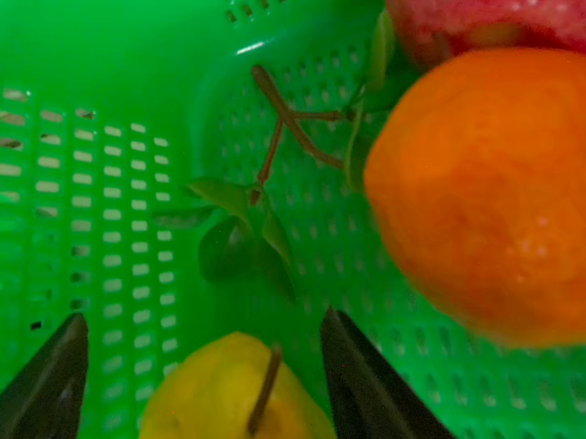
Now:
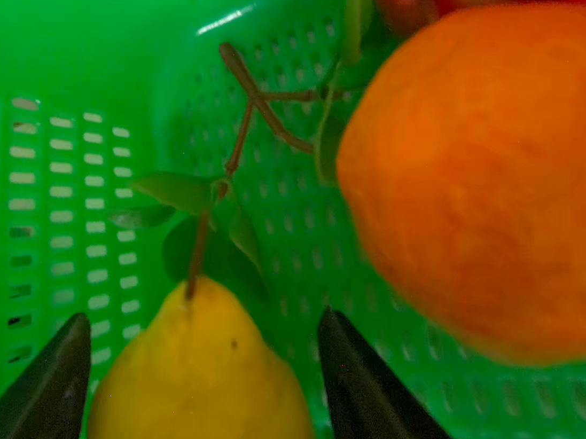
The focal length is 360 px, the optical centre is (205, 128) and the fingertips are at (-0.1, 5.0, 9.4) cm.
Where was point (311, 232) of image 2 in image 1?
[334, 238]
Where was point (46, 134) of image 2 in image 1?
[101, 141]
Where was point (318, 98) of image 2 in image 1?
[343, 118]
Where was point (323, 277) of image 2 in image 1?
[344, 280]
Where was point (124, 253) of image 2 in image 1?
[162, 251]
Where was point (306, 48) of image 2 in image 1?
[331, 73]
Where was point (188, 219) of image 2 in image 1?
[223, 222]
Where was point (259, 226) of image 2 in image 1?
[288, 231]
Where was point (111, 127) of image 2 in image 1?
[153, 137]
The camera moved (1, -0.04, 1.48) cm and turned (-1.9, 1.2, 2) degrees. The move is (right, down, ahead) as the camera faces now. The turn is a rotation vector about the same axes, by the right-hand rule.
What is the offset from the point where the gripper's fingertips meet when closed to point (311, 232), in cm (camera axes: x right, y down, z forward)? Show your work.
Match in image 1: (334, 238)
Lens distortion: small
Corrected for the turn = (334, 238) rotated by (1.9, -1.2, -2) degrees = (328, 220)
Shift in x = 328 - 311 = 17 px
Pixels from centre = 328 - 205 = 123 px
Depth = (focal length * move right - pixels from centre * move ahead) / shift = (360 * 1 - 123 * 1.48) / 17 = (360 - 182.04) / 17 = 177.96 / 17 = 10.5 cm
Right of the camera: about 3.1 cm
Down from the camera: about 2.8 cm
Offset = (right, down, depth) - fingertips = (3.1, 2.8, 10.5) - (-0.1, 5.0, 9.4) = (3.2, -2.2, 1.1) cm
Between the fingers? no
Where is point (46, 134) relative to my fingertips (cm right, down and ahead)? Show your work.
Match in image 1: (101, 141)
Lens distortion: small
Corrected for the turn = (101, 141) rotated by (1.9, -1.2, -2) degrees = (93, 133)
Shift in x = 93 - 46 = 47 px
Pixels from centre = 93 - 205 = -112 px
Depth = (focal length * move right - pixels from centre * move ahead) / shift = (360 * 1 - (-112) * 1.48) / 47 = (360 - (-165.76)) / 47 = 525.76 / 47 = 11.2 cm
Right of the camera = (x - centre x) * depth / focal length = (46 - 205) * 11.2 / 360 = -4.9 cm
Down from the camera = (y - centre y) * depth / focal length = (134 - 128) * 11.2 / 360 = 0.2 cm
Offset = (right, down, depth) - fingertips = (-4.9, 0.2, 11.2) - (-0.1, 5.0, 9.4) = (-4.8, -4.8, 1.8) cm
Between the fingers? no
